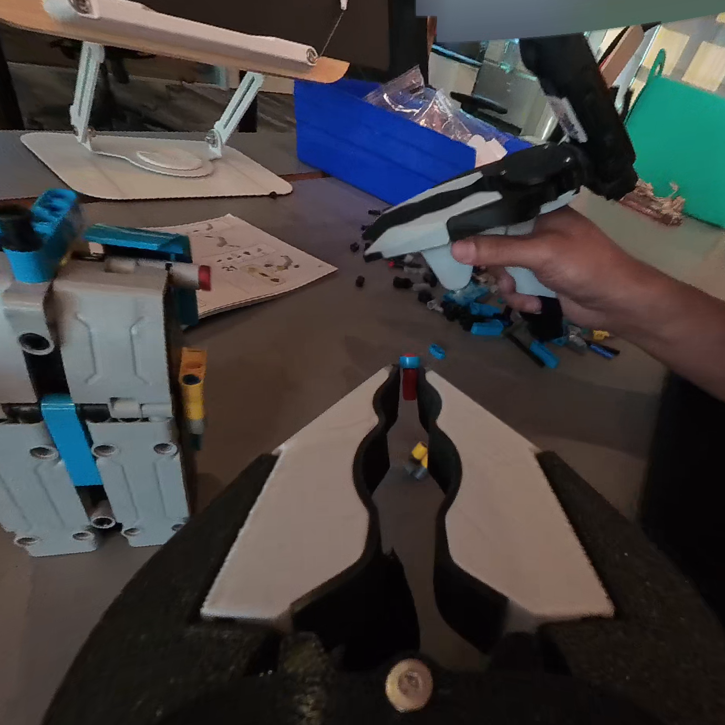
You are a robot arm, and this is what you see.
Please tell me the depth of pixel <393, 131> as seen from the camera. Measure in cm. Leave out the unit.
55.2

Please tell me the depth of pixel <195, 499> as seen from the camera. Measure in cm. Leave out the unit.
19.3

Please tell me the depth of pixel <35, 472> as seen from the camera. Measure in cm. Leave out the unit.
14.3

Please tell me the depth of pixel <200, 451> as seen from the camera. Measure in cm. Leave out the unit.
22.2

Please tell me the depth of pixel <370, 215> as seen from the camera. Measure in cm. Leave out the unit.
55.5

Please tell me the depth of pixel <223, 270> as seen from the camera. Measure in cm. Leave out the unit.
36.2

